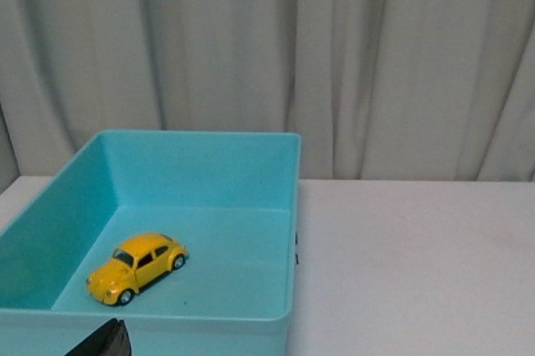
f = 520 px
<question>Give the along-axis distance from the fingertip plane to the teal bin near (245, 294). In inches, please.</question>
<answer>Roughly 12.1 inches.</answer>
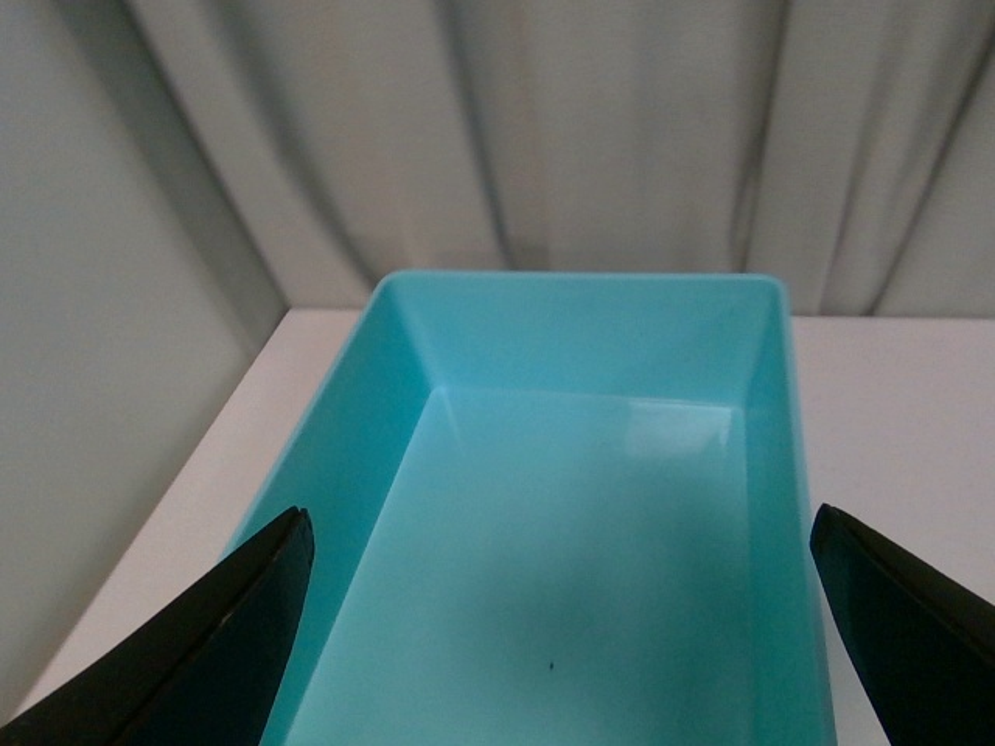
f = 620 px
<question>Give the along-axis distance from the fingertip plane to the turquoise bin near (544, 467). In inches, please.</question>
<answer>Roughly 9.4 inches.</answer>
